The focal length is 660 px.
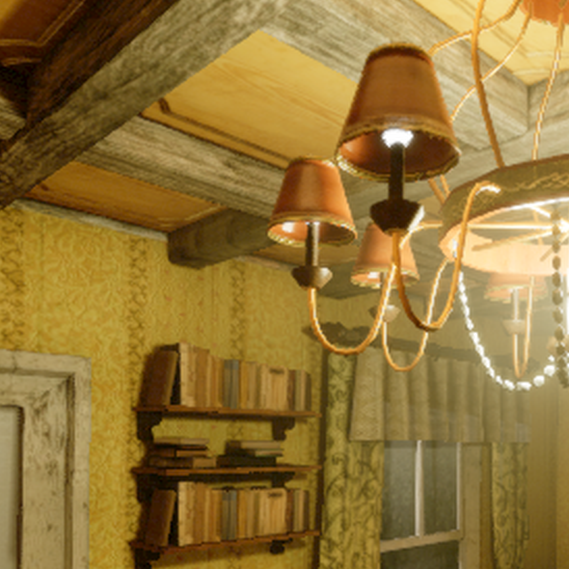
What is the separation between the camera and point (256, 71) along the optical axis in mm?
1735

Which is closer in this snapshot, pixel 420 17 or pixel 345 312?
pixel 420 17

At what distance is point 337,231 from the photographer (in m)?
1.26

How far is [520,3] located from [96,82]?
86cm

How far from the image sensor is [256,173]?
2.23m

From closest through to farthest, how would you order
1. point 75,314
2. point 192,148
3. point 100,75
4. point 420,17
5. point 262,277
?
point 420,17
point 100,75
point 192,148
point 75,314
point 262,277

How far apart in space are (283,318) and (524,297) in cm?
180

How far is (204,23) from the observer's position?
1345mm

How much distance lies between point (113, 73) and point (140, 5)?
20 cm

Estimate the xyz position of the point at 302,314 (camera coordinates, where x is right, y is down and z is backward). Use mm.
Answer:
(104, 175, -3417)

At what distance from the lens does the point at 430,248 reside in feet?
8.92

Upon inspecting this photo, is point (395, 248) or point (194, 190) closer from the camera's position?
point (395, 248)

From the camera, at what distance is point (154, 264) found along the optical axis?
9.75 ft

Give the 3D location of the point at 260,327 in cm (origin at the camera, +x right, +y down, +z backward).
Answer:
(-10, 23, -325)

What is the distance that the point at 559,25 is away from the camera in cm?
134

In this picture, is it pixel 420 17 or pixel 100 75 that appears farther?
pixel 100 75

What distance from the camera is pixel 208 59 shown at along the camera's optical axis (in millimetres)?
1454

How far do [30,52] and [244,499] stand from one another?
1.75 metres

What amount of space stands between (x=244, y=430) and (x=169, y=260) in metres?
0.82

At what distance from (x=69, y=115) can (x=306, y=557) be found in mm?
2322

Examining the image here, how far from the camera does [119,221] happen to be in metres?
2.91

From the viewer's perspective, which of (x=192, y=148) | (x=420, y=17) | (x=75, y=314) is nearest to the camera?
(x=420, y=17)

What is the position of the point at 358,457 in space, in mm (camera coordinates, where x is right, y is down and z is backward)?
(382, 897, -3302)
